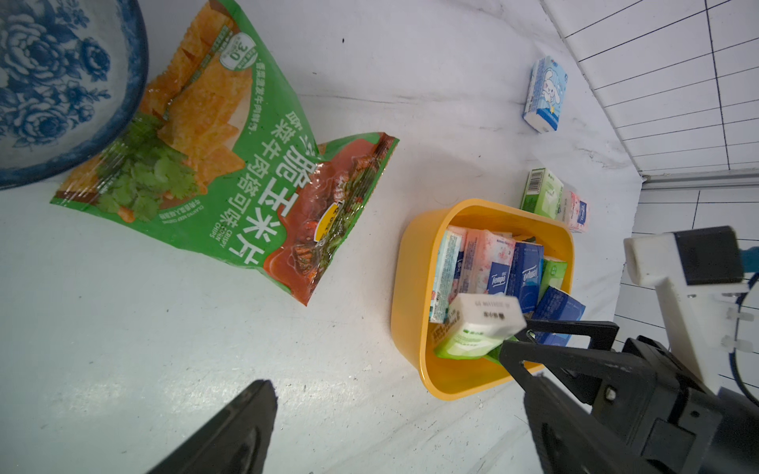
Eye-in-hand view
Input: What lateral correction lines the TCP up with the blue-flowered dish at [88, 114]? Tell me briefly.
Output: About 14.9 centimetres left, I think.
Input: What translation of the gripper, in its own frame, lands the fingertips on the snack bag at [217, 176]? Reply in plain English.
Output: 9.1 centimetres left, 5.2 centimetres up and 7.5 centimetres forward to reach the snack bag at [217, 176].
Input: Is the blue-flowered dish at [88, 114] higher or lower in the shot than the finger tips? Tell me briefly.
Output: In the shot, the blue-flowered dish at [88, 114] appears higher than the finger tips.
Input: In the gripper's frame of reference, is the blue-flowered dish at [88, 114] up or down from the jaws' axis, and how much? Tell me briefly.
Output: Jog 8.0 centimetres up.
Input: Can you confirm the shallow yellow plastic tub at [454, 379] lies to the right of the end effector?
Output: yes
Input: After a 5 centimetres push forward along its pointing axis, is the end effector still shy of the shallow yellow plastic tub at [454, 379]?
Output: yes
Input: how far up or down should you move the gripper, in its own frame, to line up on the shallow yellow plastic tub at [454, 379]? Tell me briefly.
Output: Go 13.5 centimetres down.
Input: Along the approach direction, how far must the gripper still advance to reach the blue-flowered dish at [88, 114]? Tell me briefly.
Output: 8.0 centimetres in the pointing direction.
